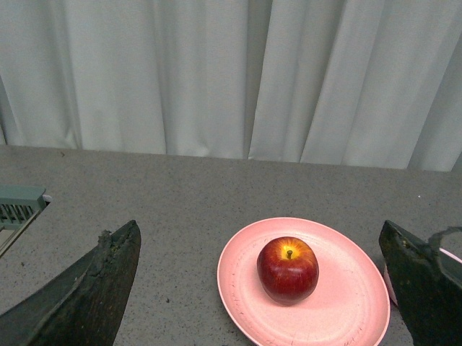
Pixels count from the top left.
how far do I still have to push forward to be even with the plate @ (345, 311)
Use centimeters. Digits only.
15.6
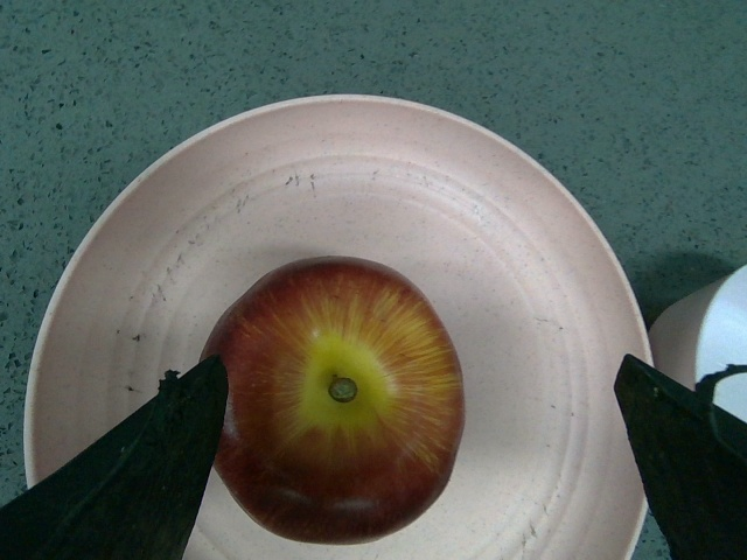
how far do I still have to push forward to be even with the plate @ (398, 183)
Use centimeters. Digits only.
11.5
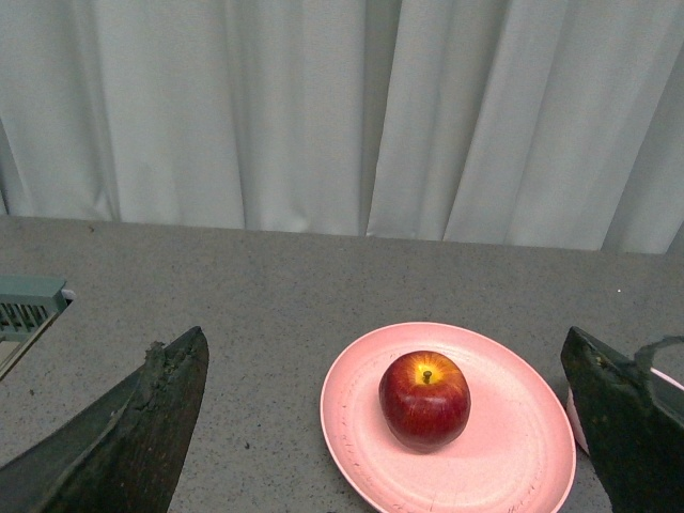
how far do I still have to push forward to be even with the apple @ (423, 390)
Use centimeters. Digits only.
17.0
